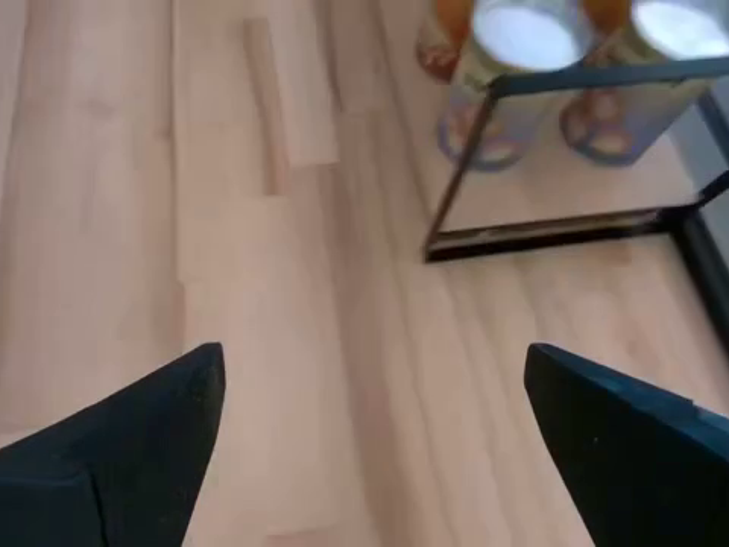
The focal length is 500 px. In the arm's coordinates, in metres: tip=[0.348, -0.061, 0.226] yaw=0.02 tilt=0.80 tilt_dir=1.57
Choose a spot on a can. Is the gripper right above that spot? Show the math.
Can: at (615, 120)
Where the gripper would land: (344, 460)
Error right in the picture: about 0.180 m
Error up in the picture: about 0.204 m
Picture right, in the arm's axes = (cos(yaw), sin(yaw)) = (cos(0.02), sin(0.02)) = (1.000, 0.020)
Picture up, in the arm's axes = (-sin(yaw), cos(yaw)) = (-0.020, 1.000)
Move = error right * picture right + error up * picture up = 0.180 * (1.000, 0.020) + 0.204 * (-0.020, 1.000) = (0.176, 0.208) m
Goal = tip + move = (0.348, -0.061) + (0.176, 0.208) = (0.524, 0.147) m
Length of the move = sqrt(0.176^2 + 0.208^2) = 0.272 m
Lined up (within 0.02 m)? 0.272 >= 0.02, so no
